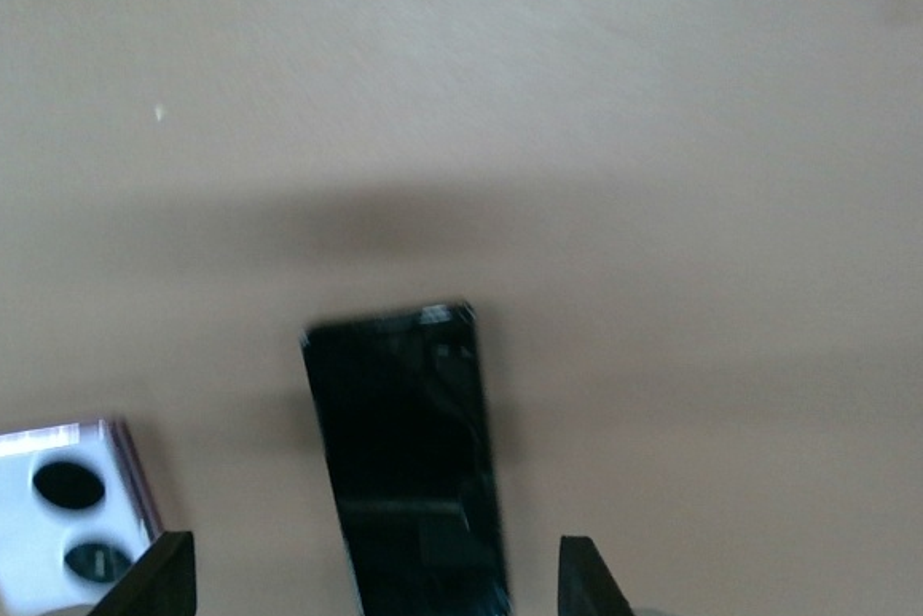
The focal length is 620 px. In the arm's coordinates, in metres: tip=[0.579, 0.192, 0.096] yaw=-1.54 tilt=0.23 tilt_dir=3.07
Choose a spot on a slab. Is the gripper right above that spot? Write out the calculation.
Slab: pixel (410, 469)
Going straight down, the gripper lands at: (397, 394)
Offset right in the picture ≈ 0.005 m
Offset up in the picture ≈ -0.035 m
Picture right, in the arm's axes = (cos(yaw), sin(yaw)) = (cos(-1.54), sin(-1.54)) = (0.031, -1.000)
Picture up, in the arm's axes = (-sin(yaw), cos(yaw)) = (1.000, 0.031)
Move = offset right × picture right + offset up × picture up = 0.005 × (0.031, -1.000) + (-0.035) × (1.000, 0.031) = (-0.035, -0.006) m
New position = tip + move = (0.579, 0.192) + (-0.035, -0.006) = (0.544, 0.186) m
Length of the move = √((-0.035)² + (-0.006)²) = 0.036 m
Lined up (within 0.02 m)? 0.036 ≥ 0.02, so no
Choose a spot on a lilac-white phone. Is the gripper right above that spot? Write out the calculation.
Lilac-white phone: pixel (48, 514)
Going straight down, the gripper lands at: (397, 394)
Offset right in the picture ≈ -0.152 m
Offset up in the picture ≈ -0.051 m
Picture right, in the arm's axes = (cos(yaw), sin(yaw)) = (cos(-1.54), sin(-1.54)) = (0.031, -1.000)
Picture up, in the arm's axes = (-sin(yaw), cos(yaw)) = (1.000, 0.031)
Move = offset right × picture right + offset up × picture up = -0.152 × (0.031, -1.000) + (-0.051) × (1.000, 0.031) = (-0.056, 0.150) m
New position = tip + move = (0.579, 0.192) + (-0.056, 0.150) = (0.523, 0.342) m
Length of the move = √((-0.056)² + 0.150²) = 0.160 m
Lined up (within 0.02 m)? 0.160 ≥ 0.02, so no
